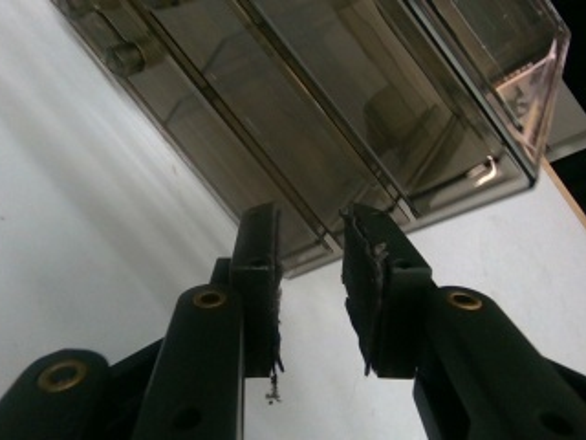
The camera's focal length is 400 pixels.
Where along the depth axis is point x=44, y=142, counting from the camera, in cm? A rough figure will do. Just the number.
13

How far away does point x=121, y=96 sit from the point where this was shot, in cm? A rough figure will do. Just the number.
15

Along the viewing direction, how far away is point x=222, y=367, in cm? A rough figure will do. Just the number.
6

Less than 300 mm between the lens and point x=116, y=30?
yes

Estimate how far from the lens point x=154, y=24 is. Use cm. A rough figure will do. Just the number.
13

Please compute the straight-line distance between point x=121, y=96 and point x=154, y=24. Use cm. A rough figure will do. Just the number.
3

